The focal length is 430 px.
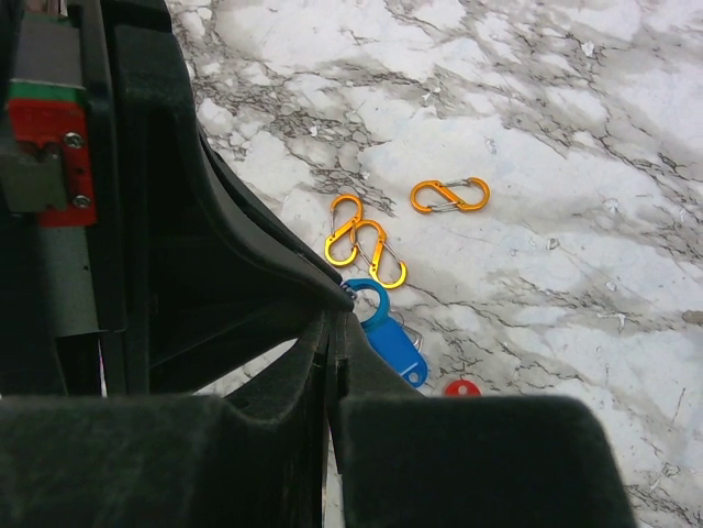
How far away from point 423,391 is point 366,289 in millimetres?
72

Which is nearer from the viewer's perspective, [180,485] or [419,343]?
[180,485]

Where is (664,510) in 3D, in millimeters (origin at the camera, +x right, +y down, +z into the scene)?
(162, 128, 224)

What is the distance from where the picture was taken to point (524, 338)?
0.847 ft

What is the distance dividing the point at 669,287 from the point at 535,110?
5.61 inches

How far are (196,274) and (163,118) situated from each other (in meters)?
0.055

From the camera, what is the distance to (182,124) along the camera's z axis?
6.8cm

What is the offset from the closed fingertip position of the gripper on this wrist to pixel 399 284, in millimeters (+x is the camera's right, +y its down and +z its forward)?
(36, -7, 125)

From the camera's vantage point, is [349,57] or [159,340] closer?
[159,340]

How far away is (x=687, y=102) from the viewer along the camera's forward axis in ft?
0.929

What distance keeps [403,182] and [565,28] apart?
16.8 cm

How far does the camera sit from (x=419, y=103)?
315 mm

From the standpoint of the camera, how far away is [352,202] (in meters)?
0.300

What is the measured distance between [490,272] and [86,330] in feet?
0.771

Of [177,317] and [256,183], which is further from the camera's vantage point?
[256,183]

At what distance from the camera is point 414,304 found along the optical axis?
27.4 cm

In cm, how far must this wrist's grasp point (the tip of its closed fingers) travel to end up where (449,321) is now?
13.7

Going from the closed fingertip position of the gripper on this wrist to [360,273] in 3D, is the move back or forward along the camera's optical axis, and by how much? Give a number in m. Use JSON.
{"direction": "forward", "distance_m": 0.136}

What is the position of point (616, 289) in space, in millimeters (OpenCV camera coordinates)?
(158, 14, 257)

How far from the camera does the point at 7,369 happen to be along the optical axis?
0.076 m

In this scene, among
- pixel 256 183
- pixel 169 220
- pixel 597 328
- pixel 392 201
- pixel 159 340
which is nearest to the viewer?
pixel 169 220

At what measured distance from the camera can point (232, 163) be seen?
326 millimetres

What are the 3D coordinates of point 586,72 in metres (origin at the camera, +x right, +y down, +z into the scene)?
(0.164, -0.136, 0.301)

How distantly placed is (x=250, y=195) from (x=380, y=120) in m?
0.211

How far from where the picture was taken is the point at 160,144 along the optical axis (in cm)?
7.4

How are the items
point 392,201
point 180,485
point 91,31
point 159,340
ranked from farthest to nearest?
point 392,201 > point 159,340 > point 91,31 > point 180,485

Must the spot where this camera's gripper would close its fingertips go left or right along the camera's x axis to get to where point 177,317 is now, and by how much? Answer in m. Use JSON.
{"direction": "left", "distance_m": 0.042}
